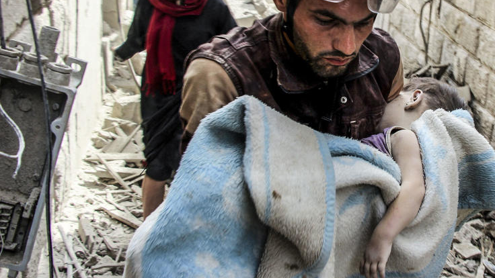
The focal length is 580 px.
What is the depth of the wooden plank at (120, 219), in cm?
465.6
